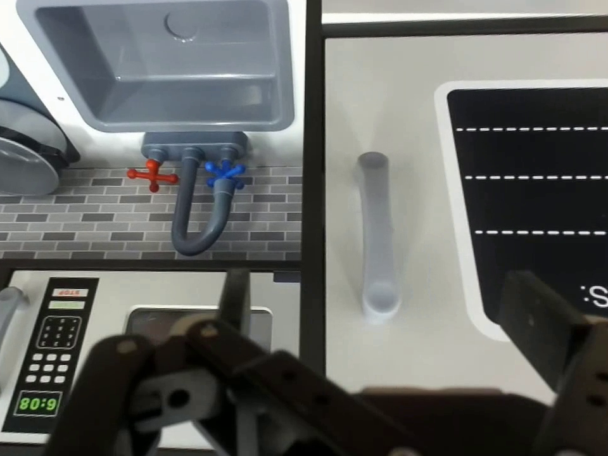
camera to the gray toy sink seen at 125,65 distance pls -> 57.5 centimeters
